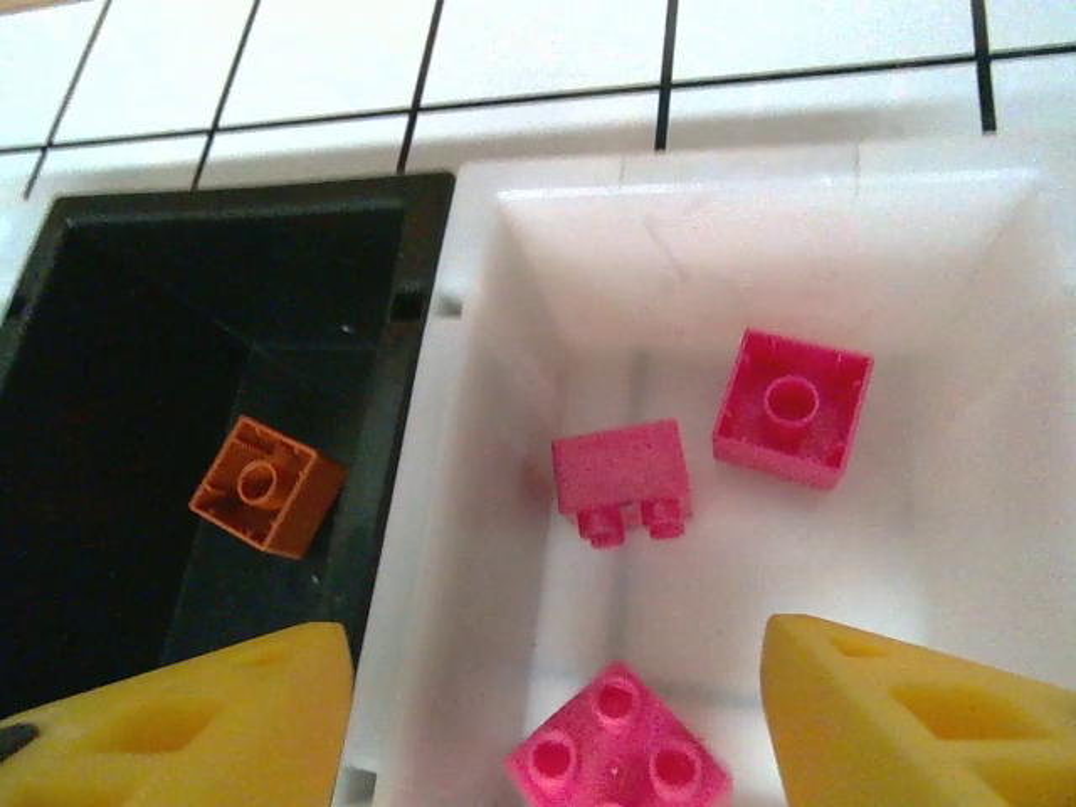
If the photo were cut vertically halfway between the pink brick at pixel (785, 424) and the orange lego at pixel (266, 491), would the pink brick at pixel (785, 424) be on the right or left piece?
Right.

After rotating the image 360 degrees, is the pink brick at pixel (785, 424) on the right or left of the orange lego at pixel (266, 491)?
Right.

